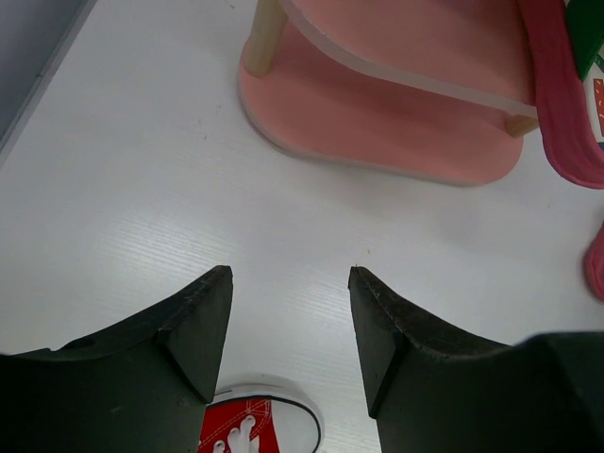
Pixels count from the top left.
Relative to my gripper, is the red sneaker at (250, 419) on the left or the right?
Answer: Left
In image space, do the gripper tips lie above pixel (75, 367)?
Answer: Yes
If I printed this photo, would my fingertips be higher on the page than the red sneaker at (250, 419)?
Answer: Yes
